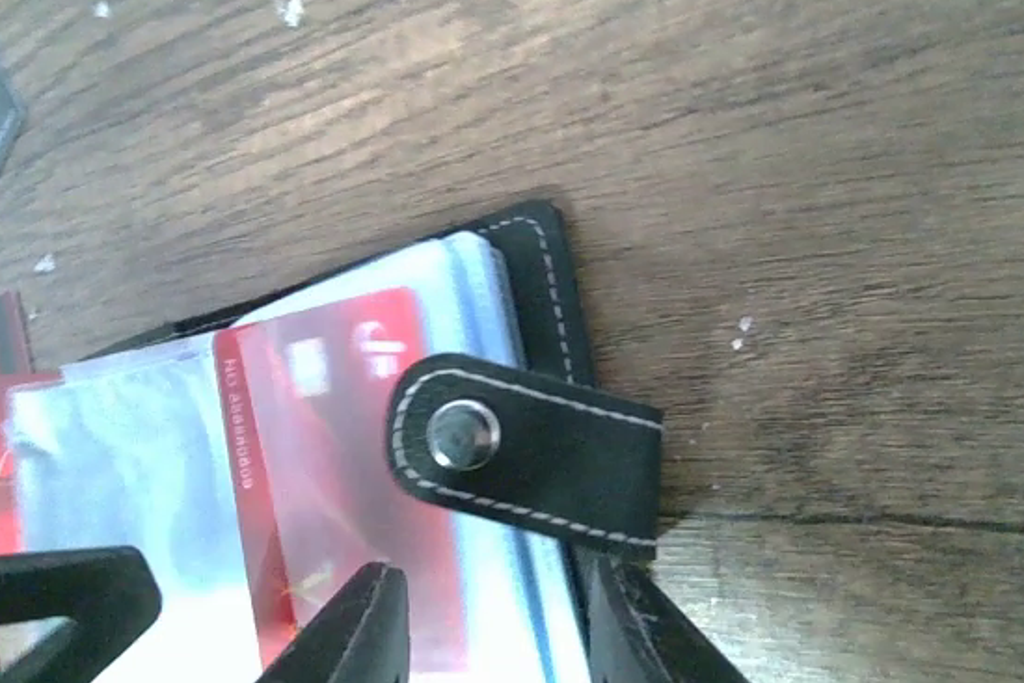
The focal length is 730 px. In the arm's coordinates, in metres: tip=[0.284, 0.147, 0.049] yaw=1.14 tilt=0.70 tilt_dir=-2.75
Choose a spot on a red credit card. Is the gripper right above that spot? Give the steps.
Red credit card: pixel (309, 376)
Where the gripper would land: (580, 561)
Offset right in the image ≈ -0.053 m
Offset up in the image ≈ 0.029 m
Image right, in the arm's axes = (cos(yaw), sin(yaw)) = (cos(1.14), sin(1.14)) = (0.418, 0.909)
Image up, in the arm's axes = (-sin(yaw), cos(yaw)) = (-0.909, 0.418)
Move = offset right * image right + offset up * image up = -0.053 * (0.418, 0.909) + 0.029 * (-0.909, 0.418) = (-0.049, -0.036) m
New position = tip + move = (0.284, 0.147) + (-0.049, -0.036) = (0.235, 0.111) m
Distance to move = sqrt((-0.049)^2 + (-0.036)^2) = 0.061 m
Lined up (within 0.02 m)? 0.061 >= 0.02, so no
